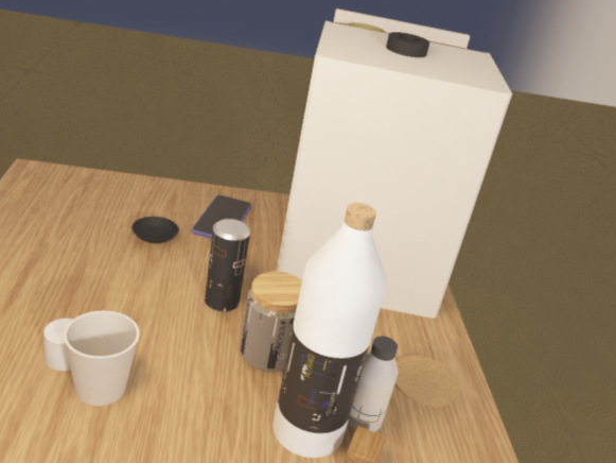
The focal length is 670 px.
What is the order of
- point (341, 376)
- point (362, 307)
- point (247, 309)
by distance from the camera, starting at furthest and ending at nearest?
point (247, 309), point (341, 376), point (362, 307)

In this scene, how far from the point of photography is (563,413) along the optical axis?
228.3 centimetres

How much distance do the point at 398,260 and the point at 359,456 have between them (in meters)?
0.349

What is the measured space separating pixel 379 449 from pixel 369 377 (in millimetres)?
82

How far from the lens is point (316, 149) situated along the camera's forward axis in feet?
3.113

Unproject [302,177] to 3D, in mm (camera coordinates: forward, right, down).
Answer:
(973, -8, -78)

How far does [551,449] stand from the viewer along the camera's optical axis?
2128 mm

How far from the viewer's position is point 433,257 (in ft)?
3.344

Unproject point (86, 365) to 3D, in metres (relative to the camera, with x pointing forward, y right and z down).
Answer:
(0.757, -0.250, 0.151)

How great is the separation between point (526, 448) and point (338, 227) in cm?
144.8

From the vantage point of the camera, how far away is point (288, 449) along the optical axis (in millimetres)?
795

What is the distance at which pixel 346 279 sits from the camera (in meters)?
0.674

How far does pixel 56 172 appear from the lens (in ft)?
4.151

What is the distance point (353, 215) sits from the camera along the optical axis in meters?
0.663

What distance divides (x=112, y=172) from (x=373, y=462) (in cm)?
80.3

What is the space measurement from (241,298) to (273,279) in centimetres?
15.9

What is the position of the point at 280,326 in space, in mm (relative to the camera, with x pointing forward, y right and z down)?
(857, -35, 121)

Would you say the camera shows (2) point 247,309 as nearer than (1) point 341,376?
No

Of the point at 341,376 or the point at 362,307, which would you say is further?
the point at 341,376

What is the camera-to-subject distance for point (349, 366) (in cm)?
72.7

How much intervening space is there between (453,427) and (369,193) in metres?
0.340

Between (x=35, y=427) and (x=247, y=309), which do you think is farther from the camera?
(x=247, y=309)

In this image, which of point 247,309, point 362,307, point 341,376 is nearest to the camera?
point 362,307
